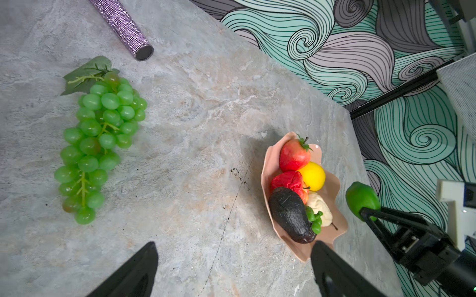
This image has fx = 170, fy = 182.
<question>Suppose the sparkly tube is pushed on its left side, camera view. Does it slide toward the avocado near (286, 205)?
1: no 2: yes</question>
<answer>2</answer>
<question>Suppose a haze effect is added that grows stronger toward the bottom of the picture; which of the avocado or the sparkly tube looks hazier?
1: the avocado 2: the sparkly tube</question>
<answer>1</answer>
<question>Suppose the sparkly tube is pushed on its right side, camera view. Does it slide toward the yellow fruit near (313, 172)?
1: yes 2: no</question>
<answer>2</answer>
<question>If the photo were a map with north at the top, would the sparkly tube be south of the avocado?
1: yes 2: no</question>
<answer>2</answer>
